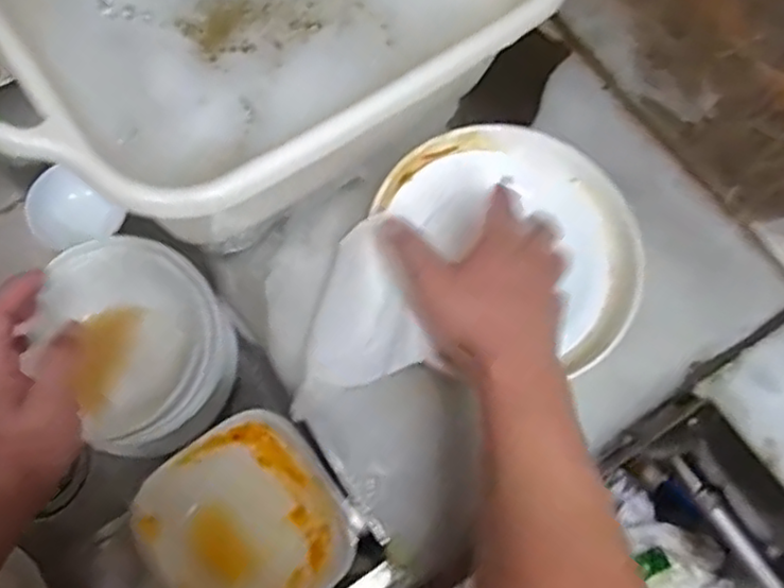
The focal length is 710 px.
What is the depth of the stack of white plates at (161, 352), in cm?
70.9
